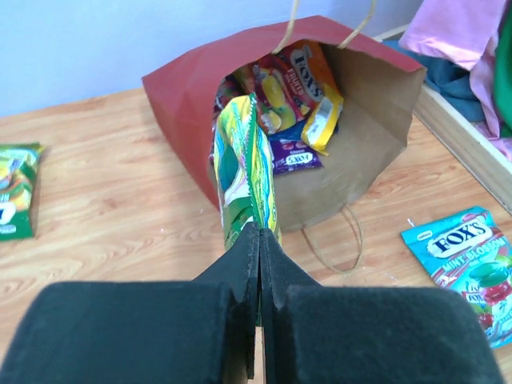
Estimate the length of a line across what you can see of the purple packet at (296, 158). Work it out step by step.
Real size ≈ 5.0 cm
Edges: (293, 140), (298, 170)
Apparent size = √((298 - 293)² + (170 - 140)²) = 30 px
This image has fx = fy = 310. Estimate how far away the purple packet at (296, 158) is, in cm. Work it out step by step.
Depth = focal length · real size / apparent size = 310 · 5.0 / 30 = 51.7 cm
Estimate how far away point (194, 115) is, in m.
0.322
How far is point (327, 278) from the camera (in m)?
0.432
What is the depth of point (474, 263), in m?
0.414
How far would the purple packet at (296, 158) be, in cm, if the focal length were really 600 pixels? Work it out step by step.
Depth = focal length · real size / apparent size = 600 · 5.0 / 30 = 100.0 cm
